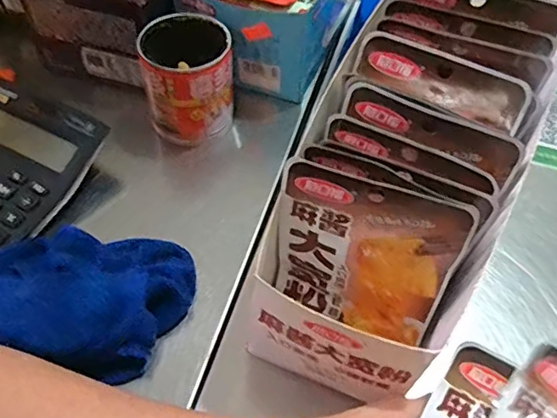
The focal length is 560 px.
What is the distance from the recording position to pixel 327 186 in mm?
256

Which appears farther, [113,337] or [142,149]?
[142,149]

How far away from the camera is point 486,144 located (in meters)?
0.267

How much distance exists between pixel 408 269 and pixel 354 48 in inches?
4.56

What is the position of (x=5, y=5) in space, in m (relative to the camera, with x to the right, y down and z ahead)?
(-0.230, -0.171, 0.474)

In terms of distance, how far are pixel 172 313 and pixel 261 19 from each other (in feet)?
0.705

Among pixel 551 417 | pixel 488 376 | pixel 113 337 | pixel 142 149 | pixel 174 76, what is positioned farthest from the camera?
pixel 142 149

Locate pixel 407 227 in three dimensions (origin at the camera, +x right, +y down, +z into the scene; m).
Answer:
(0.058, 0.008, 0.255)

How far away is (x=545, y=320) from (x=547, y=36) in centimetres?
17.9

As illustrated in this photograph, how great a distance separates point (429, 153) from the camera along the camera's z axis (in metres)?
0.271

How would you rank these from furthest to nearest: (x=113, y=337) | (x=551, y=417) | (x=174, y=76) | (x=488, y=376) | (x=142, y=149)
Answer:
(x=142, y=149) > (x=174, y=76) > (x=113, y=337) > (x=488, y=376) > (x=551, y=417)

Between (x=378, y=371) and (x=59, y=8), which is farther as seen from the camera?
(x=59, y=8)

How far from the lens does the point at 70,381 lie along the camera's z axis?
0.269 metres

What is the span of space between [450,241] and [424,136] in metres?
0.054

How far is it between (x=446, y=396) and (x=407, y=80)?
0.157 meters

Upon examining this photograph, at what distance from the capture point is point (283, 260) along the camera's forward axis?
1.043ft

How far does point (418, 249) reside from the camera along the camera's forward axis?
26.0cm

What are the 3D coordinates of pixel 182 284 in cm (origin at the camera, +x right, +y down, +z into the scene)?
(-5.7, 4.5, 33.9)

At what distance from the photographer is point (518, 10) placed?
278mm

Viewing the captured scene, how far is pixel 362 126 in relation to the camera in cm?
27.8

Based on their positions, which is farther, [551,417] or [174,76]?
[174,76]

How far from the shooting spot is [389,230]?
0.259 m

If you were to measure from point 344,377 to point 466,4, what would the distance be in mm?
200
